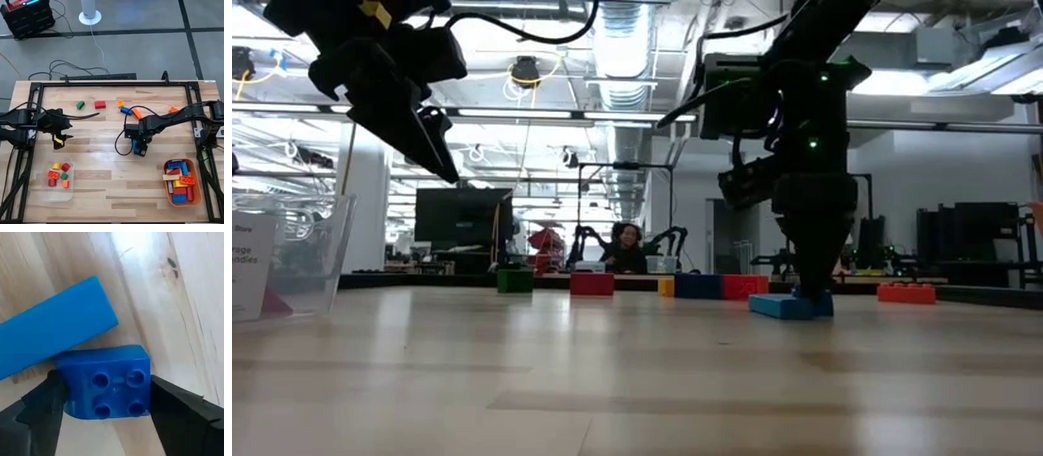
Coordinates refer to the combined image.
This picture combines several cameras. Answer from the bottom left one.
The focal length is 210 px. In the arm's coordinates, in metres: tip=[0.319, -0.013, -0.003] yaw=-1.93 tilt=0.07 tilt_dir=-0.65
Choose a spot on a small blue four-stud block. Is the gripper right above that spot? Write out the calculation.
Small blue four-stud block: at (105, 390)
Going straight down, the gripper lands at: (106, 381)
Gap right in the image ≈ -0.001 m
Gap up in the image ≈ 0.004 m
Image right, in the arm's axes = (cos(yaw), sin(yaw)) = (cos(-1.93), sin(-1.93)) = (-0.352, -0.936)
Image up, in the arm's axes = (-sin(yaw), cos(yaw)) = (0.936, -0.352)
Move = gap right · image right + gap up · image up = -0.001 · (-0.352, -0.936) + 0.004 · (0.936, -0.352) = (0.004, 0.000) m
Goal = tip + move = (0.319, -0.013) + (0.004, 0.000) = (0.323, -0.013) m
Distance to move = √(0.004² + 0.000²) = 0.004 m
Lined up (within 0.02 m)? 0.004 < 0.02, so yes
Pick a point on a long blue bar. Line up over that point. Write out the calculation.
Long blue bar: at (36, 339)
Going straight down, the gripper lands at: (106, 381)
Gap right in the image ≈ -0.031 m
Gap up in the image ≈ 0.027 m
Image right, in the arm's axes = (cos(yaw), sin(yaw)) = (cos(-1.93), sin(-1.93)) = (-0.352, -0.936)
Image up, in the arm's axes = (-sin(yaw), cos(yaw)) = (0.936, -0.352)
Move = gap right · image right + gap up · image up = -0.031 · (-0.352, -0.936) + 0.027 · (0.936, -0.352) = (0.036, 0.020) m
Goal = tip + move = (0.319, -0.013) + (0.036, 0.020) = (0.355, 0.007) m
Distance to move = √(0.036² + 0.020²) = 0.041 m
Lined up before moving (within 0.02 m)? 0.041 ≥ 0.02, so no
